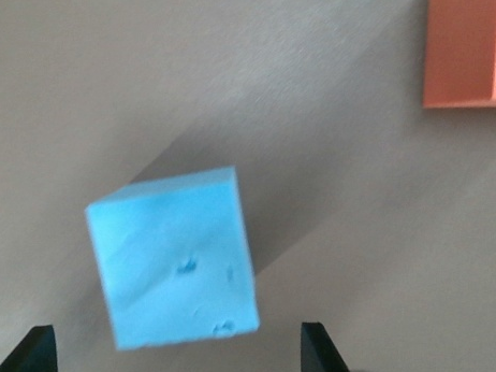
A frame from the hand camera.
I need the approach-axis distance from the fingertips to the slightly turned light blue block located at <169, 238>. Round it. 1 cm along the approach axis.
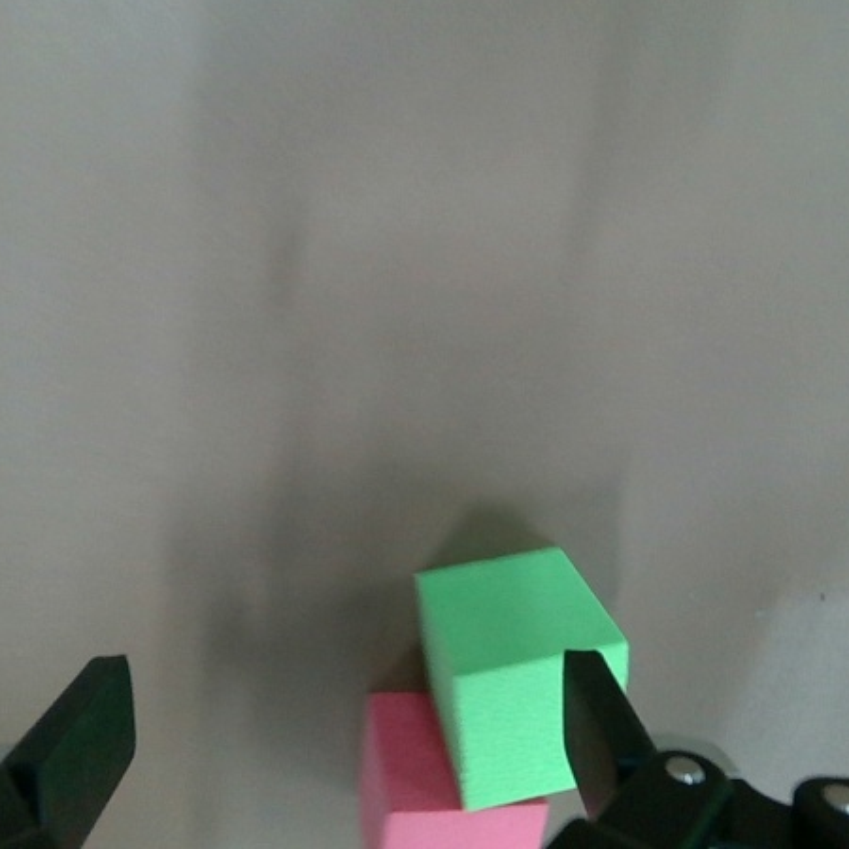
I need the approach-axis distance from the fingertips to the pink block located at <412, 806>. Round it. 8 cm along the approach axis.
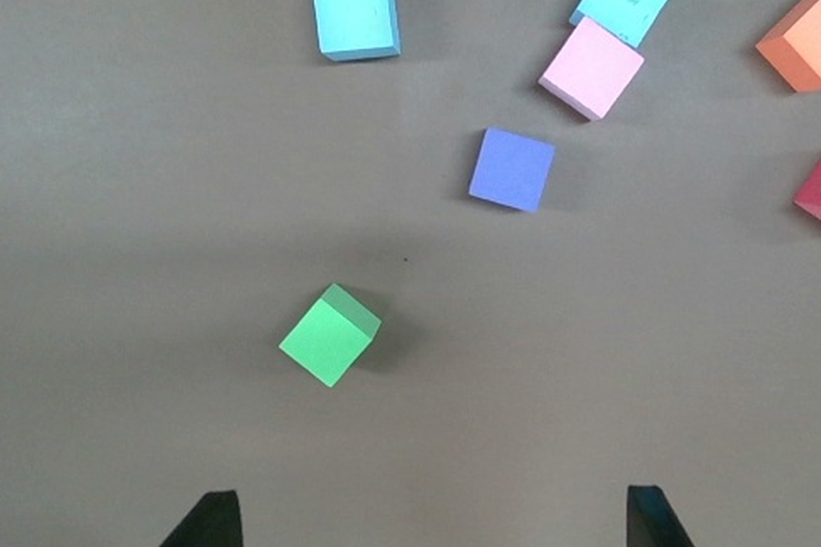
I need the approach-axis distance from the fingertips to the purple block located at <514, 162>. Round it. 40 cm along the approach axis.
